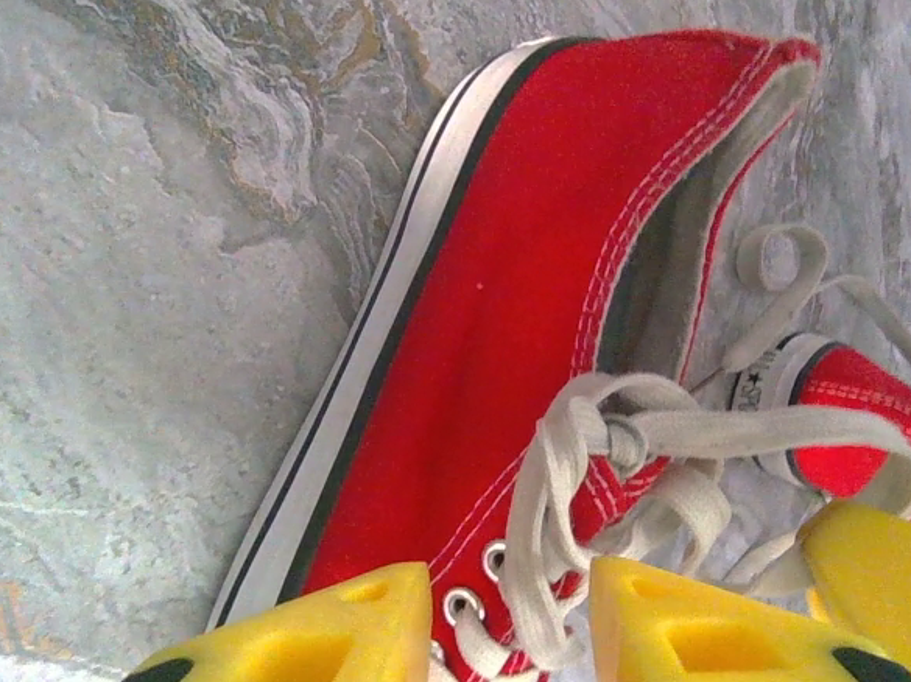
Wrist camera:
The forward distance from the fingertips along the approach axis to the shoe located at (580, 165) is 59 millimeters.
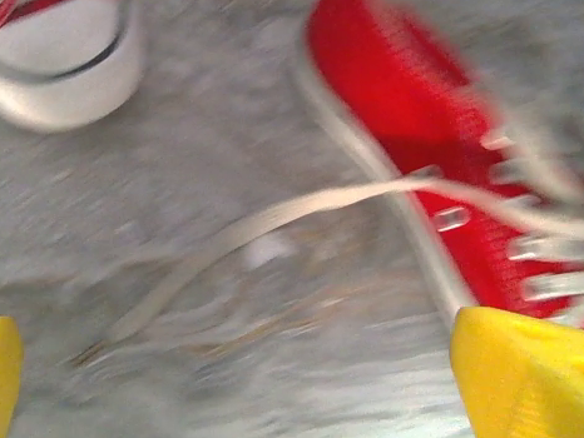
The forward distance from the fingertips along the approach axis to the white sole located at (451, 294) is 92 millimeters.
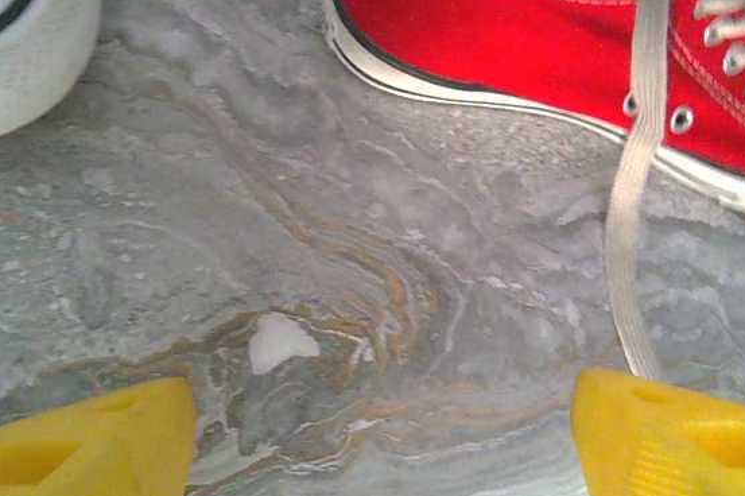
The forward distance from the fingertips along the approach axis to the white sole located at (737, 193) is 121 millimeters.
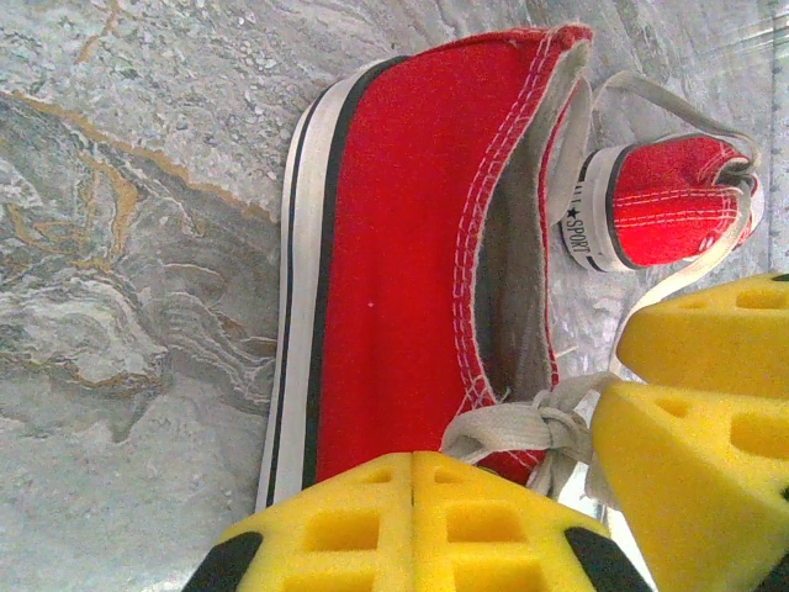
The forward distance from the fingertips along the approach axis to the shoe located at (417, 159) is 48 millimeters.
